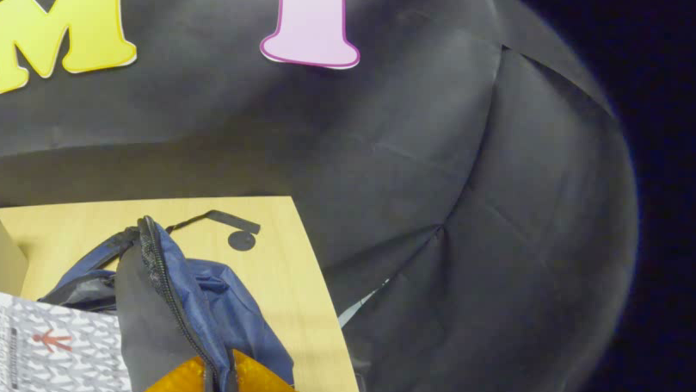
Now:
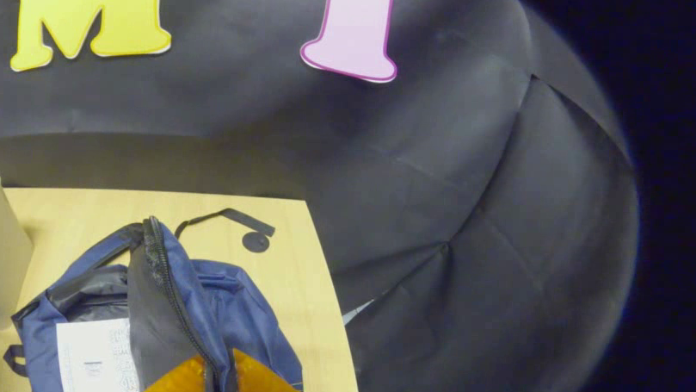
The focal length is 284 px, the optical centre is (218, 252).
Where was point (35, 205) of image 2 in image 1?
[28, 222]
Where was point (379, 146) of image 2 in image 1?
[356, 134]
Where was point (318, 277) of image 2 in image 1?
[308, 271]
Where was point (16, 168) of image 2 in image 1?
[6, 188]
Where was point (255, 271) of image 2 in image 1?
[241, 270]
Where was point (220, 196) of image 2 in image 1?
[204, 199]
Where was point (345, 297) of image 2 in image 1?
[342, 290]
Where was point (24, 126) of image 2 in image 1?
[10, 146]
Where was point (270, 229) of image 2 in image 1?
[256, 227]
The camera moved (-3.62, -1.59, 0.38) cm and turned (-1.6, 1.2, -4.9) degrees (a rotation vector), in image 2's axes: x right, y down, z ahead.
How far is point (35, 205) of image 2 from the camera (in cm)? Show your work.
Match in image 1: (28, 222)
Lens distortion: too large to triangulate
Depth ≈ 59.6 cm
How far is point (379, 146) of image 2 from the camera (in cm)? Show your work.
Match in image 1: (356, 134)
Lens distortion: too large to triangulate
Depth ≈ 47.3 cm
